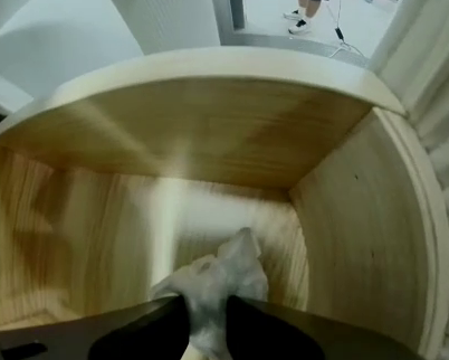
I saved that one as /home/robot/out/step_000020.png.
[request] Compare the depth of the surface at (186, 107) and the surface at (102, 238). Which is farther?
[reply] the surface at (102, 238)
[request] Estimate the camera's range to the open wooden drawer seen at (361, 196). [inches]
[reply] 2.1 inches
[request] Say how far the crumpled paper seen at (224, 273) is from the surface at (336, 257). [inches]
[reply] 2.6 inches
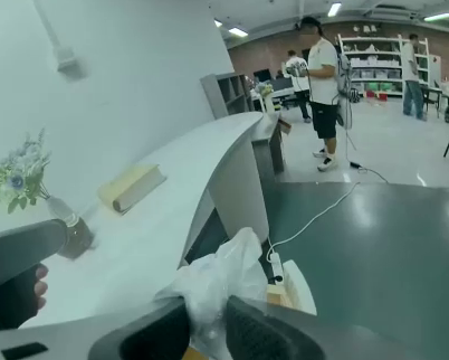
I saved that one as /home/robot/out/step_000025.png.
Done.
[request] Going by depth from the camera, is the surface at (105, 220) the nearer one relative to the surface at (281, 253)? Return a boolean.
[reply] true
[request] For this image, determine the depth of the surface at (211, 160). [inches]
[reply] 17.9 inches
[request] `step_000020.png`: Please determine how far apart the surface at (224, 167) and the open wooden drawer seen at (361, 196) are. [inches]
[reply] 2.9 inches
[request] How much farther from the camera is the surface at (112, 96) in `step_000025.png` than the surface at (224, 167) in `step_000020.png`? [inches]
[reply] 22.9 inches
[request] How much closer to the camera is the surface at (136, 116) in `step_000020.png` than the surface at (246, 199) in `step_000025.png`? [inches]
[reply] 31.1 inches
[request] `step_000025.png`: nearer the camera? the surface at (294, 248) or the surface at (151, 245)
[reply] the surface at (151, 245)
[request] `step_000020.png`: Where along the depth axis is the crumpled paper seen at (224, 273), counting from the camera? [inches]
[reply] 3.7 inches
